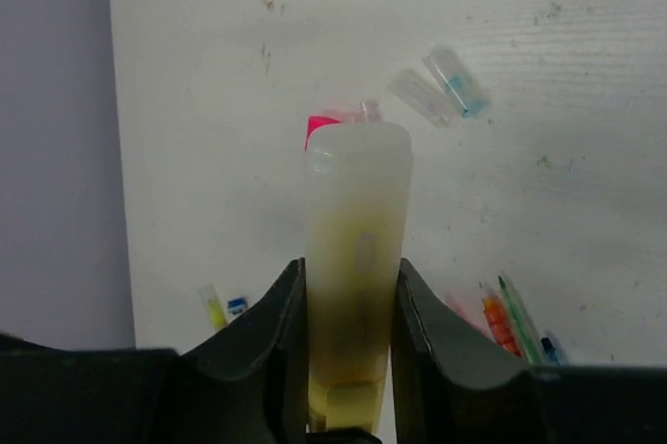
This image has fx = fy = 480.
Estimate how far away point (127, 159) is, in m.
0.573
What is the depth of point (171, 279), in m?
0.530
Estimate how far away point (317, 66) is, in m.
0.320
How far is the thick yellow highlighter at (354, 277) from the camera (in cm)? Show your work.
Physical size: about 2.2 cm
Opposite edges: (306, 276), (397, 278)
Size in pixels = sqrt((397 - 306)^2 + (278 - 276)^2) = 91 px
Depth = focal length * physical size / size in pixels = 480 * 2.2 / 91 = 11.6 cm
